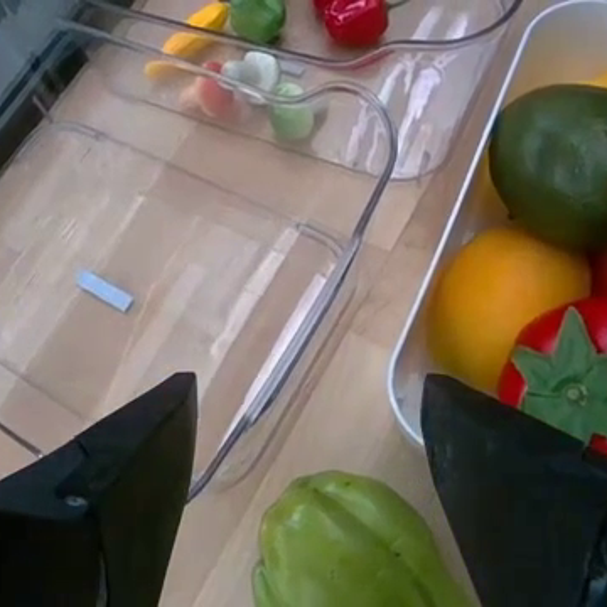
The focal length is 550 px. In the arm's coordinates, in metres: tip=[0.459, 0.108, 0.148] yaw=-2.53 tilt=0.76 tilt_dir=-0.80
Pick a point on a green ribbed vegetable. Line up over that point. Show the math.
Green ribbed vegetable: at (354, 543)
Spot straight below the gripper: (321, 471)
Error right in the picture ≈ 0.011 m
Error up in the picture ≈ -0.026 m
Picture right, in the arm's axes = (cos(yaw), sin(yaw)) = (cos(-2.53), sin(-2.53)) = (-0.819, -0.574)
Picture up, in the arm's axes = (-sin(yaw), cos(yaw)) = (0.574, -0.819)
Move = error right × picture right + error up × picture up = 0.011 × (-0.819, -0.574) + (-0.026) × (0.574, -0.819) = (-0.024, 0.015) m
Target = tip + move = (0.459, 0.108) + (-0.024, 0.015) = (0.435, 0.123) m
Length of the move = √((-0.024)² + 0.015²) = 0.028 m
Already lined up (within 0.02 m)? 0.028 ≥ 0.02, so no
